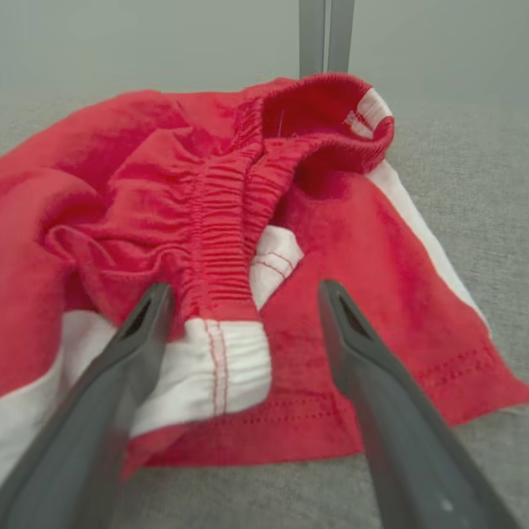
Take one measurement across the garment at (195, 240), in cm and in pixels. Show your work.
Physical size ≈ 15.0 cm
Edge pixels: (168, 94), (237, 464)
Apparent size = sqrt((237 - 168)^2 + (464 - 94)^2) = 376 px
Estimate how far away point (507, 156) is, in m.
0.201
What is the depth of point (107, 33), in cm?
64.6
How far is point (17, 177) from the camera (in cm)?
11.4
